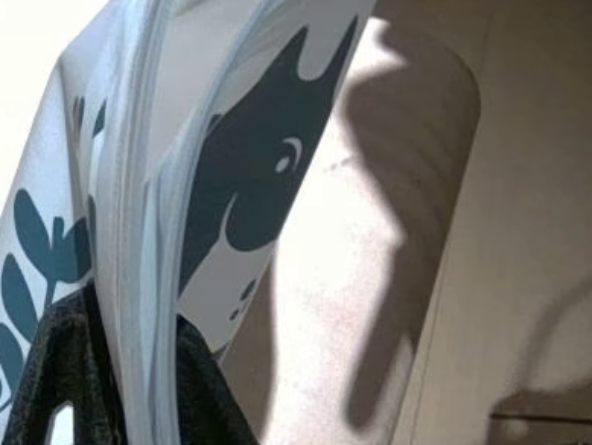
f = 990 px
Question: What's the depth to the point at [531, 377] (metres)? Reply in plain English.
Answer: It's about 1.16 m away.

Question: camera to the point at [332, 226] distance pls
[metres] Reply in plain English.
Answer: The camera is 0.34 m from the point at [332, 226].

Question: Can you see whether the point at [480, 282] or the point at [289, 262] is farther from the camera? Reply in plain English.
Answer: The point at [480, 282] is the farther one.

